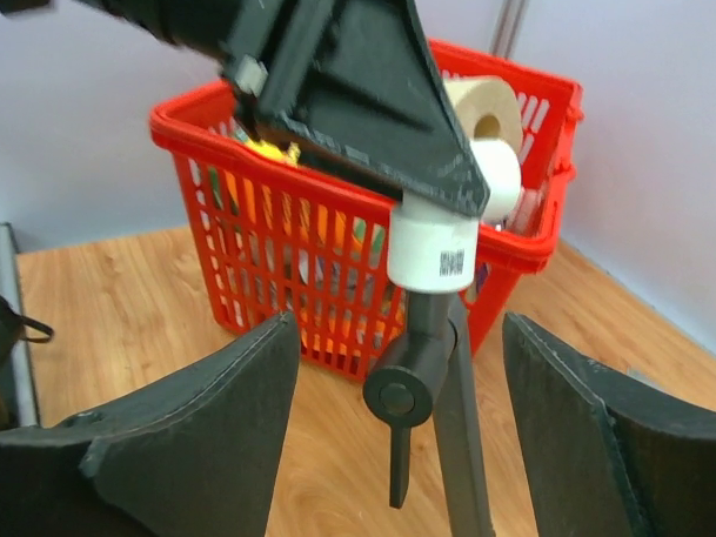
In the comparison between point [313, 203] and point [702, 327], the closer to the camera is point [313, 203].
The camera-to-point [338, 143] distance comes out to 175mm.
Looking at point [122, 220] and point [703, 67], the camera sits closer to point [703, 67].
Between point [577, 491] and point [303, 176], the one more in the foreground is point [577, 491].
